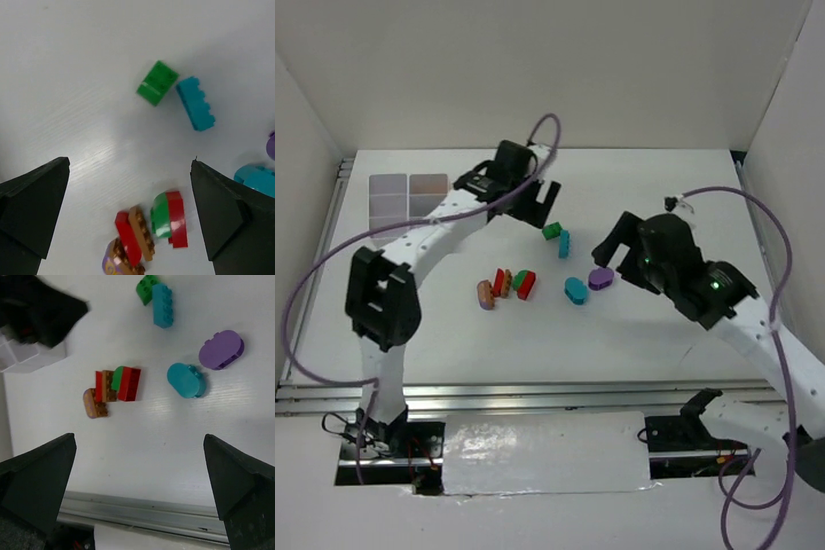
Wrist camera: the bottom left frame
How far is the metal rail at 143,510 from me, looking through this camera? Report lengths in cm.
roughly 45 cm
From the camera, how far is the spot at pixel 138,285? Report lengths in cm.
roughly 40 cm
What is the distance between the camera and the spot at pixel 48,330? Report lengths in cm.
roughly 25 cm
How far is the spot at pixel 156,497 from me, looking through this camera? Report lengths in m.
roughly 0.43 m
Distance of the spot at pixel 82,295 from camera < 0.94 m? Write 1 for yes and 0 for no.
1
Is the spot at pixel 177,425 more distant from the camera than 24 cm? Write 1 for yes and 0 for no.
1
